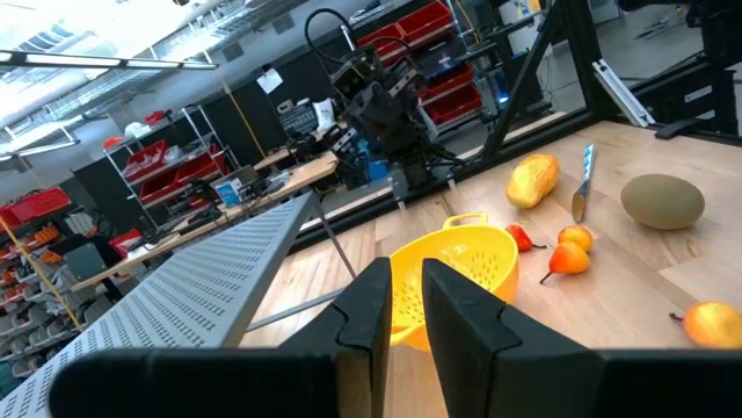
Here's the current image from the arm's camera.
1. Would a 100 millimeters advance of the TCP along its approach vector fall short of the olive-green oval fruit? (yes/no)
yes
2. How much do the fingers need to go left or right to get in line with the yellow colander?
I'd say 94 millimeters to the right.
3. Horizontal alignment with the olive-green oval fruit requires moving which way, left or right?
right
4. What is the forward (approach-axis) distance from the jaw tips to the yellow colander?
The yellow colander is 256 millimeters ahead.
